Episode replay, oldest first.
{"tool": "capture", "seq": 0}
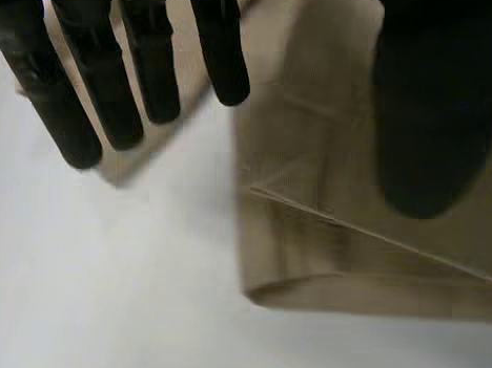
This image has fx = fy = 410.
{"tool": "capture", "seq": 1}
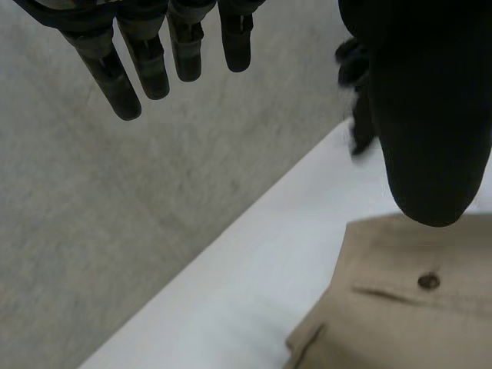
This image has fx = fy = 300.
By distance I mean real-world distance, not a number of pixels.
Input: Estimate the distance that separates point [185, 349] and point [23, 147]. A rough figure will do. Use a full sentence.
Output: The actual distance between point [185, 349] and point [23, 147] is close to 46 centimeters.
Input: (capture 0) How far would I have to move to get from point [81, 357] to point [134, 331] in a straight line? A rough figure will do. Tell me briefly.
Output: The distance separating point [81, 357] and point [134, 331] is roughly 6 centimeters.
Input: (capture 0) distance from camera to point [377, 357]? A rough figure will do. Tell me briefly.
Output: Point [377, 357] is at a depth of 17 centimeters.
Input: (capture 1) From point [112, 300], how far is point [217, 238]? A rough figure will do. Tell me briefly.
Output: The Euclidean distance from point [112, 300] to point [217, 238] measures 26 centimeters.
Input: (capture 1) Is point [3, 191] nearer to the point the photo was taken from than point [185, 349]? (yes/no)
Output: no
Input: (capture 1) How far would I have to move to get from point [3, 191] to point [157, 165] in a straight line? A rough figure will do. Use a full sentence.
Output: Taking depth into account, point [3, 191] and point [157, 165] are 28 centimeters apart.
